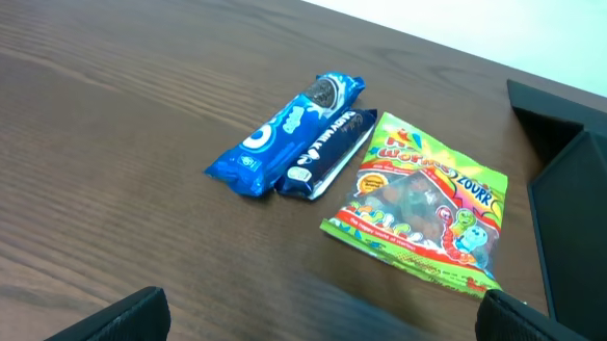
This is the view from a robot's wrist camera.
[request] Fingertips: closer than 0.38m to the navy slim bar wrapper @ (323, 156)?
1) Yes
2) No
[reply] 1) Yes
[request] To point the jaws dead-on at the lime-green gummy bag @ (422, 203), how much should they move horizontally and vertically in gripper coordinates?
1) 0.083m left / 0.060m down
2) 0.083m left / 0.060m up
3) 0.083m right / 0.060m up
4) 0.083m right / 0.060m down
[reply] 4) 0.083m right / 0.060m down
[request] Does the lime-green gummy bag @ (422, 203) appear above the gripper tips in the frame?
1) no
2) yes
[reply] 2) yes
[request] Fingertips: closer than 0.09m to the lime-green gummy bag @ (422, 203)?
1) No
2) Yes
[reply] 1) No
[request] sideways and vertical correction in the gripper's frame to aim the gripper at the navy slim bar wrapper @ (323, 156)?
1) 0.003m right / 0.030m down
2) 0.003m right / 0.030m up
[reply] 1) 0.003m right / 0.030m down
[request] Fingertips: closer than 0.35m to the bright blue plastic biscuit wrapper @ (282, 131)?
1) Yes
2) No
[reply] 1) Yes
